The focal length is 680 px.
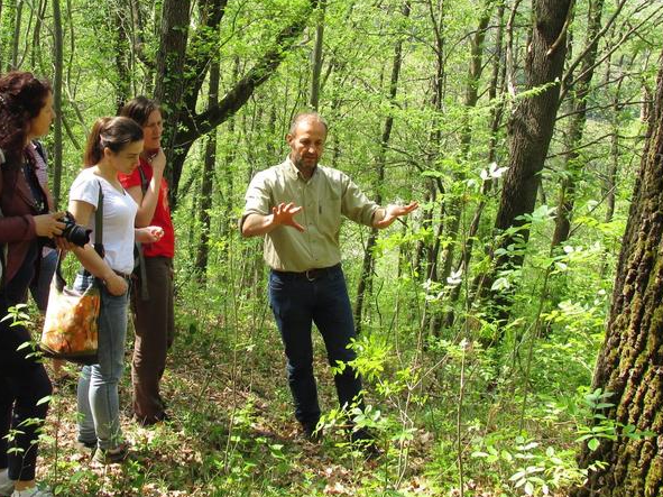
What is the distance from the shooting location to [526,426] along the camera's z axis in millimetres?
5009

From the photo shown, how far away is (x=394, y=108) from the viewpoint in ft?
35.1

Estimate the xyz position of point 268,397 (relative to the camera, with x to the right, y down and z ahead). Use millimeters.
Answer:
(-611, 1405, 6603)

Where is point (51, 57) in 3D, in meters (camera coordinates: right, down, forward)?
(-5.34, -3.63, 12.30)

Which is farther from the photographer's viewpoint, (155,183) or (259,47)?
(259,47)

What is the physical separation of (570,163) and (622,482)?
18.3 feet

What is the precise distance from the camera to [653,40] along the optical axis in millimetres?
9431

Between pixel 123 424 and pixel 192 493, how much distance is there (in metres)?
1.05

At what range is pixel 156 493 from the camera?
4.08m

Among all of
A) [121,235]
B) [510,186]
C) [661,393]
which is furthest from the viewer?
[510,186]

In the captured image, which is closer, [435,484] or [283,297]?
[435,484]

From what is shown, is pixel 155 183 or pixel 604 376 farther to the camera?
pixel 155 183

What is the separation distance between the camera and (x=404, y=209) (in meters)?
4.29

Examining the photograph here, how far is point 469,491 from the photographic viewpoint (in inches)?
162

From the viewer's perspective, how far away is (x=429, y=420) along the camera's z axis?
540 cm

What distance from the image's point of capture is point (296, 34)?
9.13 metres

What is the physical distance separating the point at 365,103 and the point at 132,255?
907 centimetres

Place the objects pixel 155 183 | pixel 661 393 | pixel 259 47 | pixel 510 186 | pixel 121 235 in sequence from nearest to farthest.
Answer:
1. pixel 661 393
2. pixel 121 235
3. pixel 155 183
4. pixel 510 186
5. pixel 259 47

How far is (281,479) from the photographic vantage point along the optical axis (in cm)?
446

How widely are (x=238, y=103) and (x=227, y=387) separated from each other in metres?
4.50

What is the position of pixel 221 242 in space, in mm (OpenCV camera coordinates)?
(-1340, -73, 8206)

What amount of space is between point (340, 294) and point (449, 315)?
4463mm

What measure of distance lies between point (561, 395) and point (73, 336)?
115 inches
